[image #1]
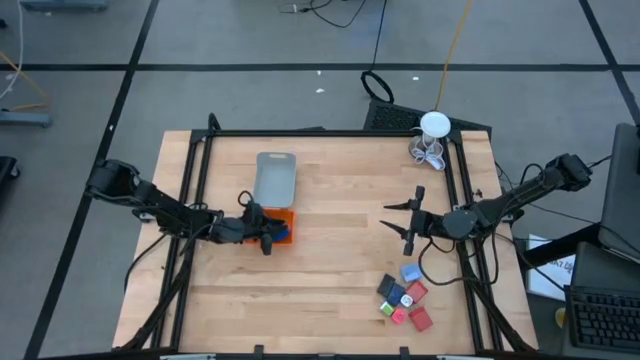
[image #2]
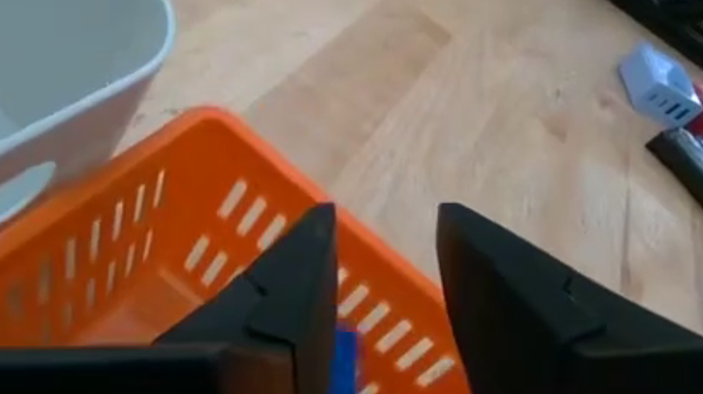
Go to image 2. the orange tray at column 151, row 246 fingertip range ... 8 cm
